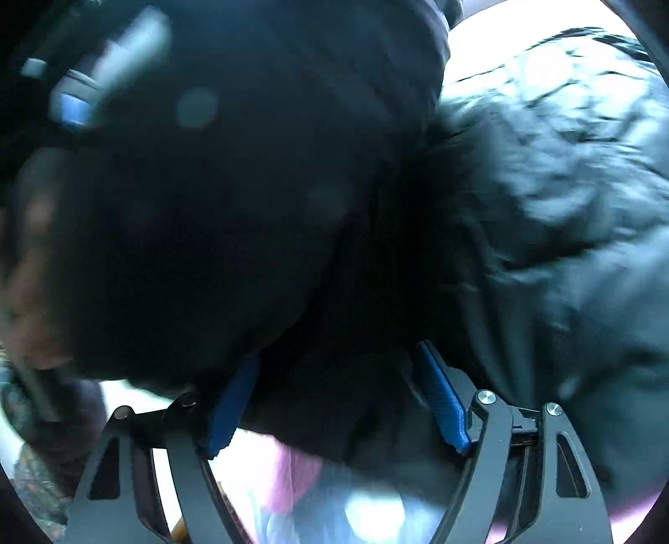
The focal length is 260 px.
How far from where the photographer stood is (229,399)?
0.080m

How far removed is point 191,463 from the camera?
48 millimetres

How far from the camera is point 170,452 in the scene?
0.049m

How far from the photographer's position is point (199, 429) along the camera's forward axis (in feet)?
0.204

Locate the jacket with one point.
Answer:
(543, 209)

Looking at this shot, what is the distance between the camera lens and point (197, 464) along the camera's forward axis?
0.048m

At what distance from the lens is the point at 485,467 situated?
45 mm

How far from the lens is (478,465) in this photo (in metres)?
0.046
